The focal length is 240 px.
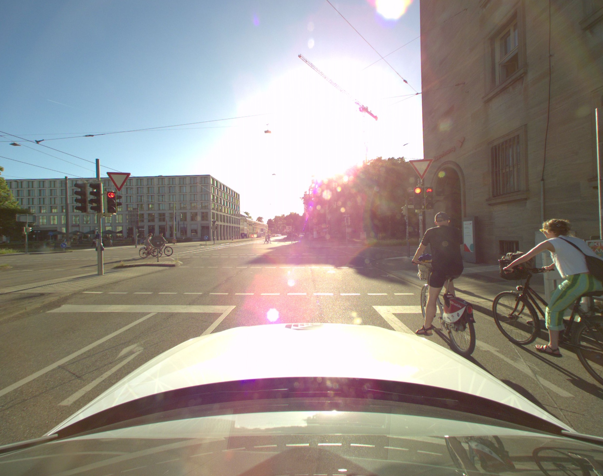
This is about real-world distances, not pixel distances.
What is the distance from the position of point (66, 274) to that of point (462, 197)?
17981 millimetres

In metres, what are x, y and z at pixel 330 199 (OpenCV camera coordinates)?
(5.45, -7.03, 44.25)

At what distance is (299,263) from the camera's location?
12.8 metres

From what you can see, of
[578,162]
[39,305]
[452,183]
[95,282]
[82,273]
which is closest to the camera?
[39,305]

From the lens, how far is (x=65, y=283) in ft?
24.9

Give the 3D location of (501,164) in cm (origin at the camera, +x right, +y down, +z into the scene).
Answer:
(748, -273, 883)

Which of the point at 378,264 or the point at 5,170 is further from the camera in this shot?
the point at 5,170

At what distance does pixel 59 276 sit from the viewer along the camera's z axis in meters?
9.90

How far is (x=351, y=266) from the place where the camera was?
38.9 ft

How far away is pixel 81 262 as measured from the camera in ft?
51.1

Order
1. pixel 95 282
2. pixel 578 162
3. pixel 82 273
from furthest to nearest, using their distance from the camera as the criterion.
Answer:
1. pixel 82 273
2. pixel 95 282
3. pixel 578 162

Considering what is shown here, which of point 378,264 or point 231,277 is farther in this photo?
point 378,264

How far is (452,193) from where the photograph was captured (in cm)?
1369

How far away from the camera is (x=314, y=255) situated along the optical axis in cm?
1787

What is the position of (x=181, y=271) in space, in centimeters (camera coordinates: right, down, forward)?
(-517, 141, 1016)

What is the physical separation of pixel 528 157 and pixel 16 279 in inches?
746

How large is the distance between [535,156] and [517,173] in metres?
0.71

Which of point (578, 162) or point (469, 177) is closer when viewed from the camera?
point (578, 162)

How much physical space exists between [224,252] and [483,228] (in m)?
18.5

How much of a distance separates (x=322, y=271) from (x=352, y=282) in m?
2.49

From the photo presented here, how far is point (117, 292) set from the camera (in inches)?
257

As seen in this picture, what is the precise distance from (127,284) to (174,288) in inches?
78.0

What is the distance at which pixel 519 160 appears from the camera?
799 cm
